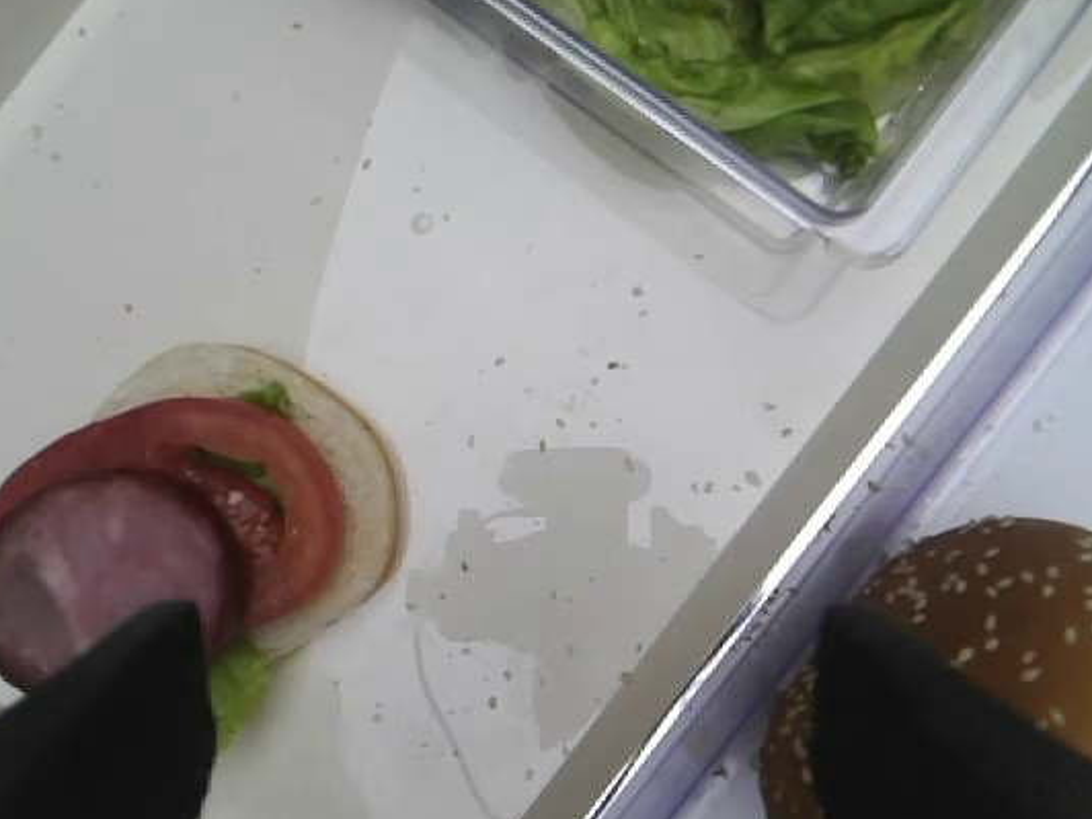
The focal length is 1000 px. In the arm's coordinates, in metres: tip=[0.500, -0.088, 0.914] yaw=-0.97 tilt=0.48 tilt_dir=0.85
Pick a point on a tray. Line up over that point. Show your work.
Tray: at (873, 214)
Going straight down, the gripper lands at: (574, 576)
Offset right in the image: about 0.065 m
Offset up in the image: about 0.082 m
Image right, in the arm's axes = (cos(yaw), sin(yaw)) = (cos(-0.97), sin(-0.97)) = (0.565, -0.825)
Image up, in the arm's axes = (-sin(yaw), cos(yaw)) = (0.825, 0.565)
Move = offset right * image right + offset up * image up = 0.065 * (0.565, -0.825) + 0.082 * (0.825, 0.565) = (0.104, -0.007) m
Goal = tip + move = (0.500, -0.088) + (0.104, -0.007) = (0.604, -0.095) m
Distance to move = sqrt(0.104^2 + (-0.007)^2) = 0.104 m
Lined up before moving (within 0.02 m)? 0.104 >= 0.02, so no
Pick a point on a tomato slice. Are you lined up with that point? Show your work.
Tomato slice: at (152, 436)
Going straight down, the gripper lands at: (574, 576)
Offset right in the image: about -0.101 m
Offset up in the image: about 0.035 m
Image right, in the arm's axes = (cos(yaw), sin(yaw)) = (cos(-0.97), sin(-0.97)) = (0.565, -0.825)
Image up, in the arm's axes = (-sin(yaw), cos(yaw)) = (0.825, 0.565)
Move = offset right * image right + offset up * image up = -0.101 * (0.565, -0.825) + 0.035 * (0.825, 0.565) = (-0.028, 0.103) m
Goal = tip + move = (0.500, -0.088) + (-0.028, 0.103) = (0.472, 0.015) m
Distance to move = sqrt((-0.028)^2 + 0.103^2) = 0.107 m
Lined up (within 0.02 m)? 0.107 >= 0.02, so no
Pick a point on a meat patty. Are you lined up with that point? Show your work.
Meat patty: at (111, 542)
Going straight down, the gripper lands at: (574, 576)
Offset right in the image: about -0.103 m
Offset up in the image: about 0.010 m
Image right, in the arm's axes = (cos(yaw), sin(yaw)) = (cos(-0.97), sin(-0.97)) = (0.565, -0.825)
Image up, in the arm's axes = (-sin(yaw), cos(yaw)) = (0.825, 0.565)
Move = offset right * image right + offset up * image up = -0.103 * (0.565, -0.825) + 0.010 * (0.825, 0.565) = (-0.050, 0.091) m
Goal = tip + move = (0.500, -0.088) + (-0.050, 0.091) = (0.450, 0.003) m
Distance to move = sqrt((-0.050)^2 + 0.091^2) = 0.104 m
Lined up (within 0.02 m)? 0.104 >= 0.02, so no
